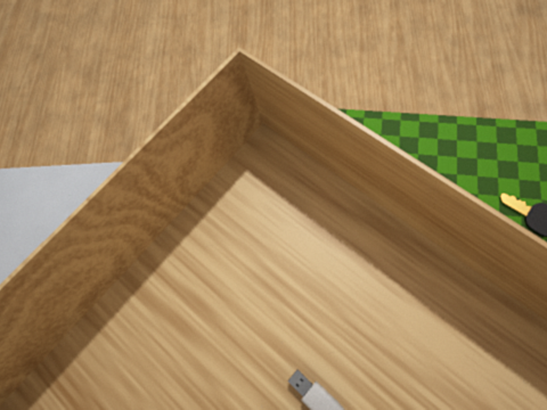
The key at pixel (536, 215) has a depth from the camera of 23.0 cm.
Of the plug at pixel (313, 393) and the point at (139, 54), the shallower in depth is the plug at pixel (313, 393).
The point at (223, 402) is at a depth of 22.3 cm.
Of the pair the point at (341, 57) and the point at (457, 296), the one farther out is the point at (341, 57).
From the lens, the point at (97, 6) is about 131.8 cm away.
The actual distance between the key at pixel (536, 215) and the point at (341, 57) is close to 98.0 cm.
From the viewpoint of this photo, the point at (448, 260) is 22.9 cm away.
